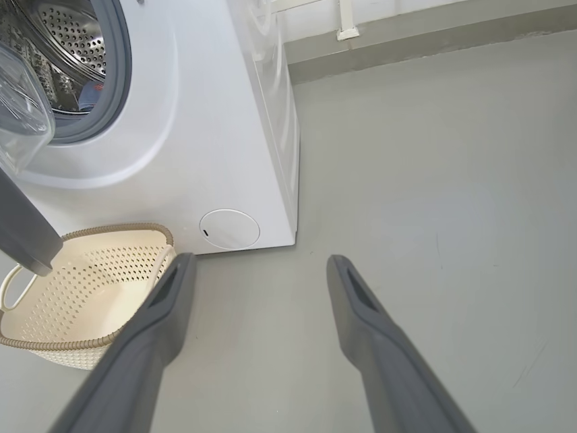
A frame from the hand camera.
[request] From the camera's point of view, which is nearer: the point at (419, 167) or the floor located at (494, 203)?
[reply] It's the floor located at (494, 203).
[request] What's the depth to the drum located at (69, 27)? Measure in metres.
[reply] That's 0.605 m.
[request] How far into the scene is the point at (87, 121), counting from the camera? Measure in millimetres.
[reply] Roughly 440 mm from the viewpoint.
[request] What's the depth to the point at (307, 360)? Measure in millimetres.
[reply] 454 mm.
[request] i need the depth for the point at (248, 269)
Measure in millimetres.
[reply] It's about 593 mm away.
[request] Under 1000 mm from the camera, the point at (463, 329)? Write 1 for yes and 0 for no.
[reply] 1
